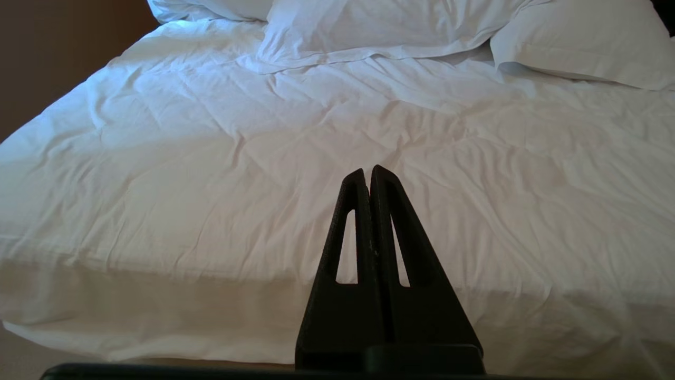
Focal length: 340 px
camera to the point at 445,187 longer than camera to the point at 407,19? Reply YES or NO.
Answer: NO
Which is further into the scene, the point at 77,72 or the point at 556,51?
Answer: point at 77,72
Find the difference in distance from the camera, the point at 97,37 versus the point at 372,123. Answer in millimeters. A rough figure will do. Number only.
Answer: 1093
Looking at this photo, what's the depth of the point at 44,153? Answer in millimeters. A rough figure will do. Number only.
Answer: 643
